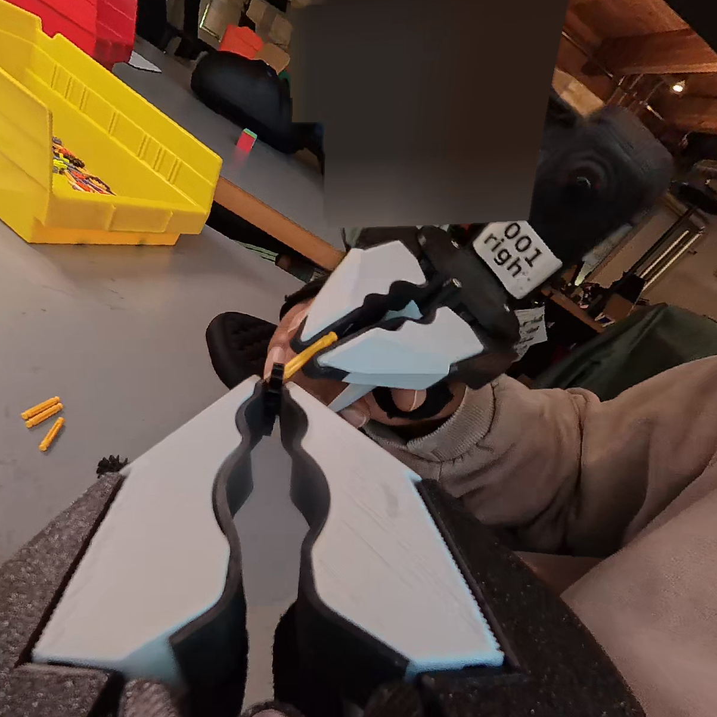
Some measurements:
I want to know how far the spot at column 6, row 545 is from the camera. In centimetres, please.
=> Estimated at 16.8 cm.
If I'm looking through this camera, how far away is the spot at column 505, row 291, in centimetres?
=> Roughly 28.5 cm from the viewpoint.
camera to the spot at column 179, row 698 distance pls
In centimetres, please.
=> 5.9 cm from the camera.
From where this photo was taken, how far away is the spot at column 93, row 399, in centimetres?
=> It's 26.8 cm away.
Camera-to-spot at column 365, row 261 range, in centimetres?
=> That's 20.1 cm.
